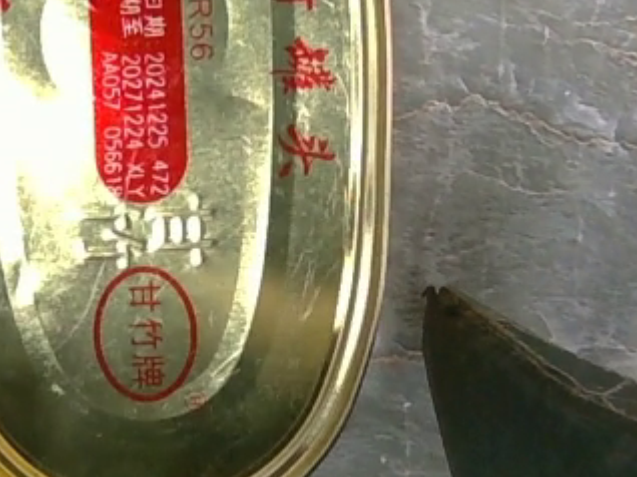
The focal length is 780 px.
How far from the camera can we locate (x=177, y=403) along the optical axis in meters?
0.11

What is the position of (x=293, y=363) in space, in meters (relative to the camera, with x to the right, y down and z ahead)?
(-0.004, 0.018, 0.115)

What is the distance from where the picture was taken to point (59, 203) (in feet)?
0.36

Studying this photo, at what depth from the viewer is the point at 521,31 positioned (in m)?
0.16

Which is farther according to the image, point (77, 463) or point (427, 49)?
point (427, 49)

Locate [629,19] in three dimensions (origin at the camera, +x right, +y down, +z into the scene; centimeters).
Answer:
(6.0, -4.3, 16.1)

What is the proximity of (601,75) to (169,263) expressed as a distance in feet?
0.32

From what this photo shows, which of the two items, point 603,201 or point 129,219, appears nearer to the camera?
point 129,219

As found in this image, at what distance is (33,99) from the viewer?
108mm

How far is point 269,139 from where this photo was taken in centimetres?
11.3

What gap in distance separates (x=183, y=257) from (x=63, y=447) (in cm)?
3.3

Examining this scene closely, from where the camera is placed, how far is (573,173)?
161 mm

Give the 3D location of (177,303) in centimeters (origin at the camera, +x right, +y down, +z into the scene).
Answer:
(-2.1, 0.9, 11.2)

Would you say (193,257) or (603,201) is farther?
(603,201)

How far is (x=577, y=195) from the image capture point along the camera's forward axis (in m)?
0.16

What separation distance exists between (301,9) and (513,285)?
0.07 m

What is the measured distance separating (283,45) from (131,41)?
0.02 m

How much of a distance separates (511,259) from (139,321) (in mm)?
80

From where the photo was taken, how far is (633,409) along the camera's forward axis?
9.6 centimetres

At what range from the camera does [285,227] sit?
11.4cm

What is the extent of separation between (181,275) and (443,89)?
7.2 cm
